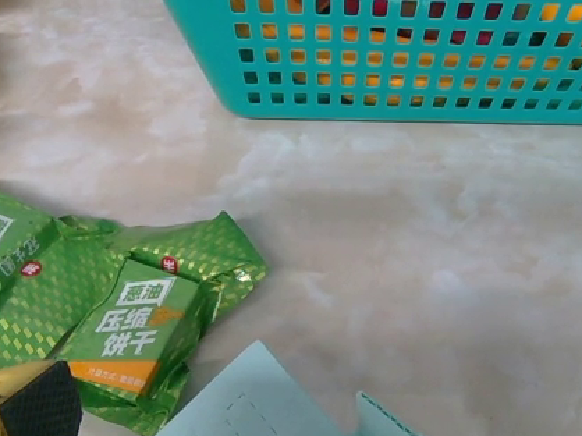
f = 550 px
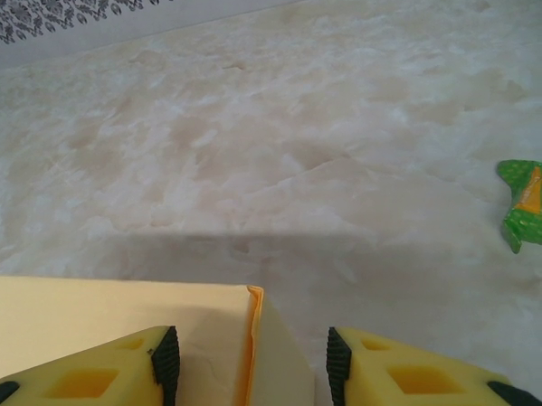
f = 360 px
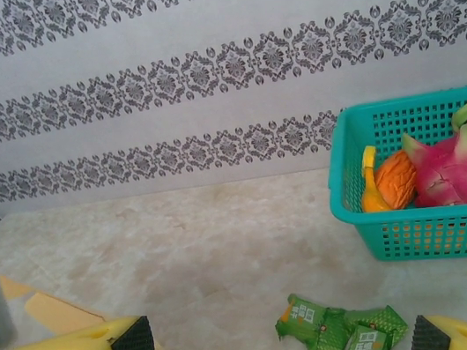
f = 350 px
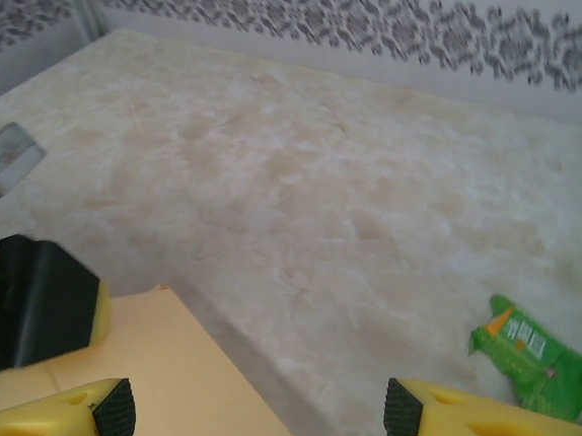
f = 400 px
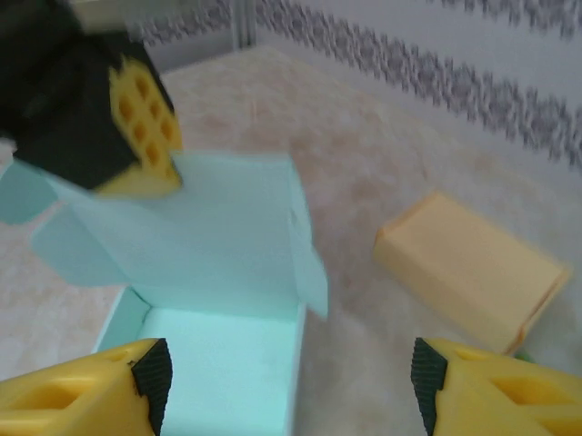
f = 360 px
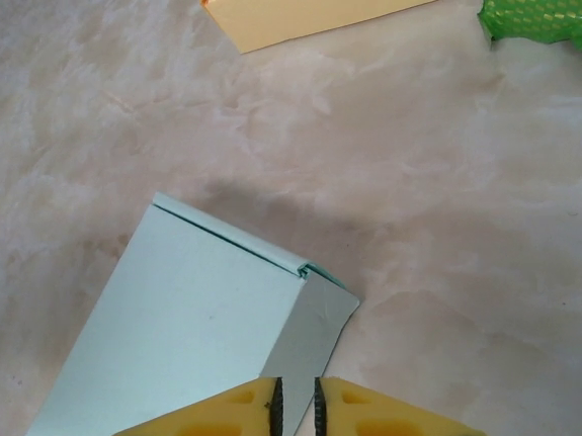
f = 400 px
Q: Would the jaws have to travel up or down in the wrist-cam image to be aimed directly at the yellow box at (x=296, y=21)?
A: up
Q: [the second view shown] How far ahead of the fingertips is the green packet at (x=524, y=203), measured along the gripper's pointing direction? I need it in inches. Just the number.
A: 3.4
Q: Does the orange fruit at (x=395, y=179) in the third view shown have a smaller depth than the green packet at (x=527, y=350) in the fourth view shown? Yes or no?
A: no
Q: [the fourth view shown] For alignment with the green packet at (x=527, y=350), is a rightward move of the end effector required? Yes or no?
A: yes
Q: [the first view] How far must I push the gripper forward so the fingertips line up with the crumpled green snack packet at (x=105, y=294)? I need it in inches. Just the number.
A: 3.0
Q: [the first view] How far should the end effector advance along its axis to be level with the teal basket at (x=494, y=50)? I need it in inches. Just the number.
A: 6.1
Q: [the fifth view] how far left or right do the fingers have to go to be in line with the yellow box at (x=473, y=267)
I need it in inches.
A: 6.7 to the right
